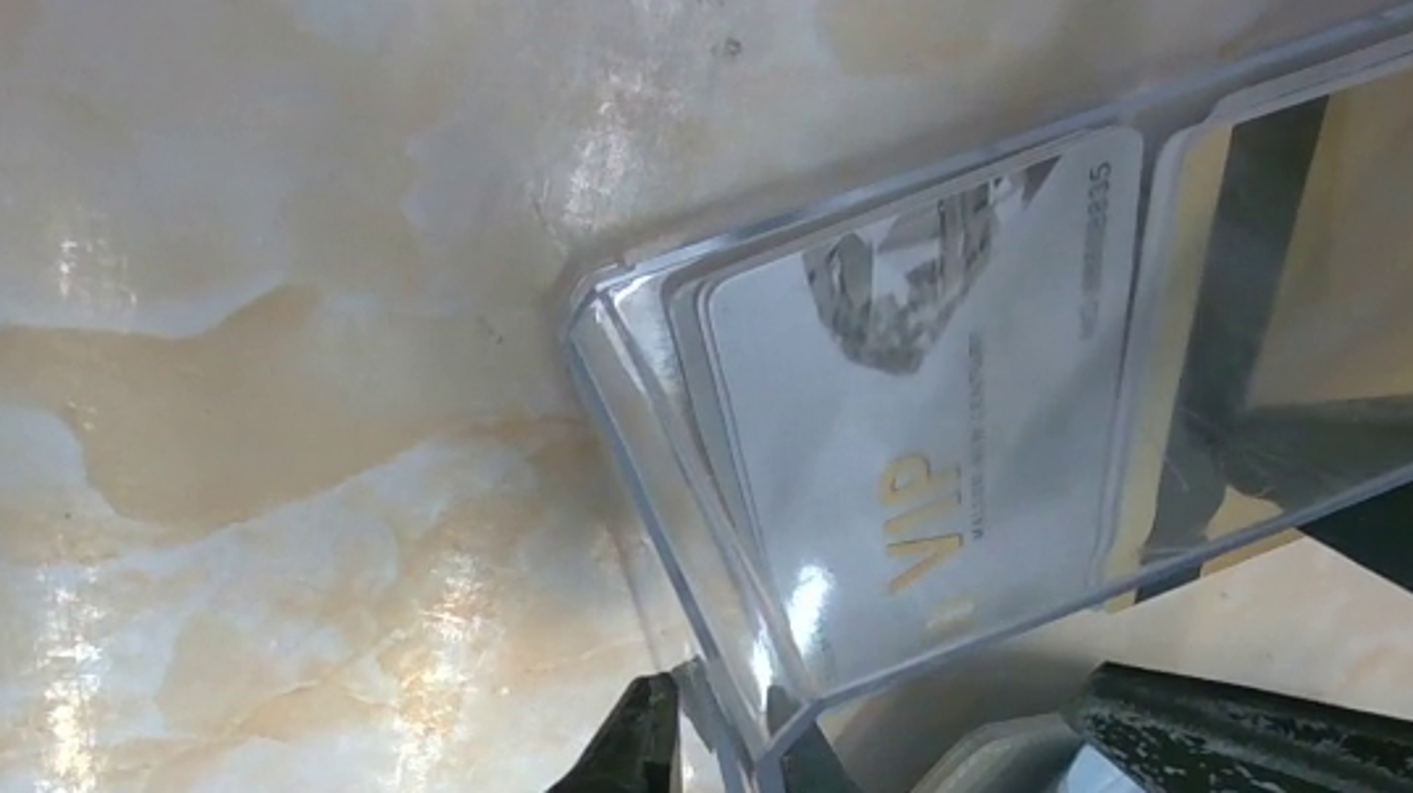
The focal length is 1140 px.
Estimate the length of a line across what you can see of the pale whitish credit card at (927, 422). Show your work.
Physical size ≈ 5.8 cm
Edge pixels: (738, 497), (1122, 347)
Size in pixels = √((1122 − 738)² + (497 − 347)²) = 412 px
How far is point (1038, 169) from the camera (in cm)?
13.4
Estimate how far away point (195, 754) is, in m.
0.152
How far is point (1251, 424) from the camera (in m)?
0.176
